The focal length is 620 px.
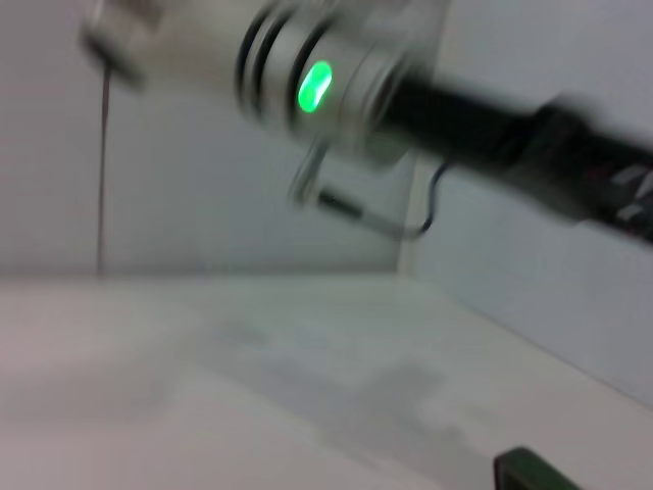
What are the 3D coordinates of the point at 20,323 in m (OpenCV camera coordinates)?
(-0.277, 0.068, 0.554)

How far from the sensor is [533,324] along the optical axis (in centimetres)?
63.0

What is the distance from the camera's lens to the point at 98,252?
2.031ft

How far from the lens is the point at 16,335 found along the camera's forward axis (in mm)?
530

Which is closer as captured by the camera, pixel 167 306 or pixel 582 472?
pixel 582 472

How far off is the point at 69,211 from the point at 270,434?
317mm

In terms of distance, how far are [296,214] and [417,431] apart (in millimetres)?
332

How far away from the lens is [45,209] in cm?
58.7

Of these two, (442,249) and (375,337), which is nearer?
(375,337)

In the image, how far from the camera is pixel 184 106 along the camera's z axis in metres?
0.615

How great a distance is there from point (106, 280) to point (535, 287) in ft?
1.419

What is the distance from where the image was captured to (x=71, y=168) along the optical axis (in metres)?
0.586

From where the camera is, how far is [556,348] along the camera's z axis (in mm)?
606

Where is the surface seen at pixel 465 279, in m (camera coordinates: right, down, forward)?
(0.152, 0.037, 0.712)

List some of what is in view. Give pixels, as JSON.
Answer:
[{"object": "case", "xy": [531, 473]}]

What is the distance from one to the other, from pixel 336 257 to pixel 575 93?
1.074ft

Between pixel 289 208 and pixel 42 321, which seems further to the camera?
pixel 289 208

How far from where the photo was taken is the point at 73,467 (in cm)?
36.8
